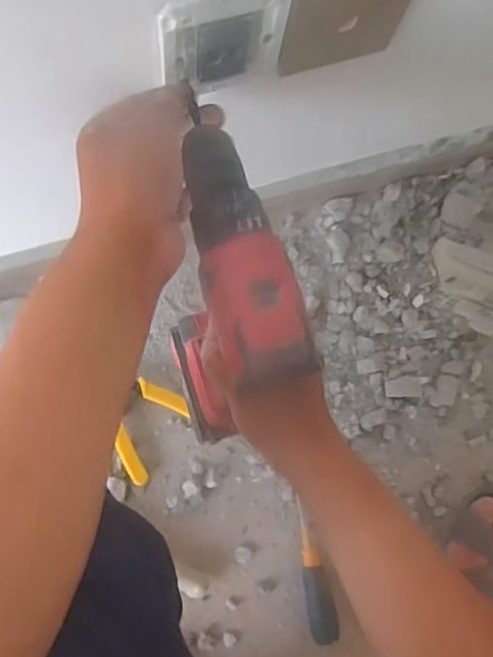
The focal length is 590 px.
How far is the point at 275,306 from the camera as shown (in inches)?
13.35

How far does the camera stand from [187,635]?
0.644 meters

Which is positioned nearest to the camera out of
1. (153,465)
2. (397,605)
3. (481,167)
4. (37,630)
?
(37,630)

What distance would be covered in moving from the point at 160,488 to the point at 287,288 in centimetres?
41.0

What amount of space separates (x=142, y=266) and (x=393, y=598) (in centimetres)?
24.5

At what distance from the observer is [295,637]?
2.174 ft

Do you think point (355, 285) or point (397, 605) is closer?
point (397, 605)

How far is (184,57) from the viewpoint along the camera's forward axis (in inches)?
15.55

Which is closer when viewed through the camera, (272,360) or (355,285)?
(272,360)

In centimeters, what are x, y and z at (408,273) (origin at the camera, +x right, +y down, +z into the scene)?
(20.3, -6.8, 75.5)

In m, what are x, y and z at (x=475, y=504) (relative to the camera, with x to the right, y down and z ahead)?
(0.273, 0.210, 0.694)

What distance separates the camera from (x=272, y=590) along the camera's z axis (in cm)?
66.6

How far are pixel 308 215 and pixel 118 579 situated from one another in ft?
1.672

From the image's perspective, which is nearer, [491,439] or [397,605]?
[397,605]

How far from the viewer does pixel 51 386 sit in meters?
0.270

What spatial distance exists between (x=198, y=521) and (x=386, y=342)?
311 millimetres

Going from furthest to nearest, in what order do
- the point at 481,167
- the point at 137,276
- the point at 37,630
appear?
the point at 481,167
the point at 137,276
the point at 37,630

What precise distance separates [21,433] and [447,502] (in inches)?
22.95

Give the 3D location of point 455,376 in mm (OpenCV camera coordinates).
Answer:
(256, 60, 727)

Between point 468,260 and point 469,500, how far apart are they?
29.2cm

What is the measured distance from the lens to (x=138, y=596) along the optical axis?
343 mm

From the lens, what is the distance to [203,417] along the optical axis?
0.509m

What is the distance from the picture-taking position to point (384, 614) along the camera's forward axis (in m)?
0.350
